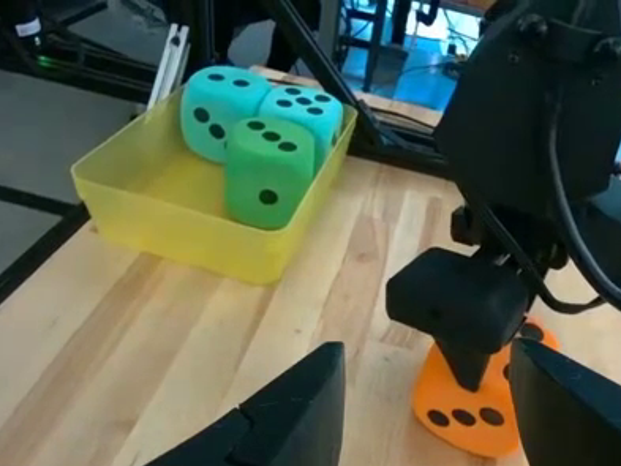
If the gripper moves 30 centimeters in the direction it points, is it still short of the green die located at (x=270, y=144), or not? Answer yes or no.
yes
Horizontal and vertical move so the jaws point at the green die located at (x=270, y=144)?
Jog 11.6 centimeters left and 1.1 centimeters up.
